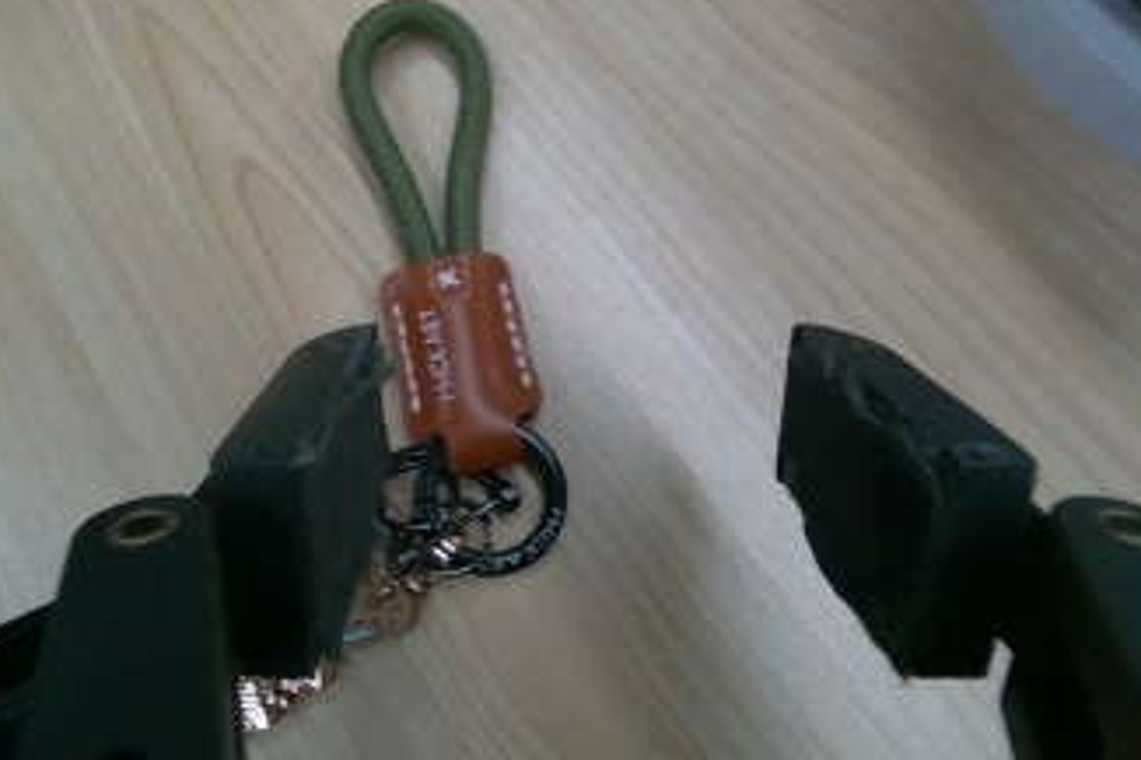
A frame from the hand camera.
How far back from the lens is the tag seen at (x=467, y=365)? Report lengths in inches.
5.4 inches
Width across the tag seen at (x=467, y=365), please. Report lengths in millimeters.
23 millimeters
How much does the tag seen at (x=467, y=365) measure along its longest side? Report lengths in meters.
0.038 meters
